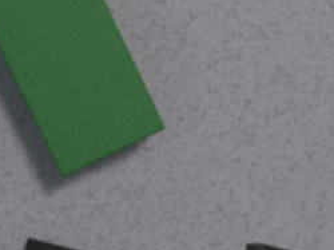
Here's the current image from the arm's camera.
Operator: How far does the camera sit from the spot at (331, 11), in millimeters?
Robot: Maybe 224 mm.
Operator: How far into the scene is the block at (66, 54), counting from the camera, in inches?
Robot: Roughly 7.1 in.
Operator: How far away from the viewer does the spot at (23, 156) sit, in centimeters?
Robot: That's 20.6 cm.
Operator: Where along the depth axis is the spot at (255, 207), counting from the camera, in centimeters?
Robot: Roughly 22.2 cm.
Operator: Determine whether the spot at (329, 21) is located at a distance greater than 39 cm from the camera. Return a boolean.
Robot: false
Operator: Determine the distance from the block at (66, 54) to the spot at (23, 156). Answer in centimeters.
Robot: Just about 5.5 cm.
